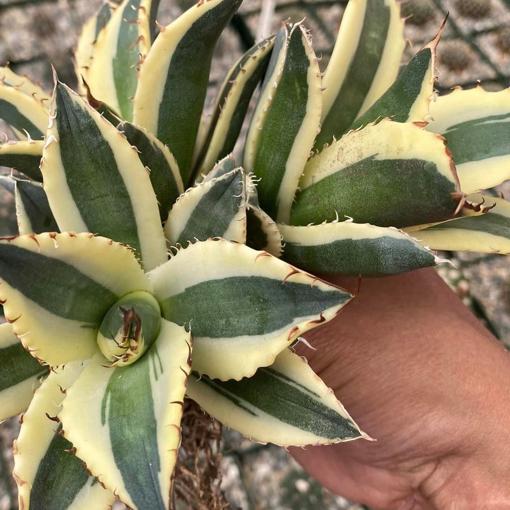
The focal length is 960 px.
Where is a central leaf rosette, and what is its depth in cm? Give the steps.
Position in the image: (129, 328)
Endpoints: (110, 360), (150, 293)
Size in the image = √((150 − 110)² + (360 − 293)²) = 78 px
True size ≈ 2.4 cm
Distance from the camera = focal length × true size / size in the image = 960 × 2.4 / 78 = 29.5 cm
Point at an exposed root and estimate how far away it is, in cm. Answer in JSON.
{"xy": [193, 489], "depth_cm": 41.4}
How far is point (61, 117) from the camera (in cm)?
27.7
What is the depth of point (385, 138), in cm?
28.5
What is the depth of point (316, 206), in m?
0.312
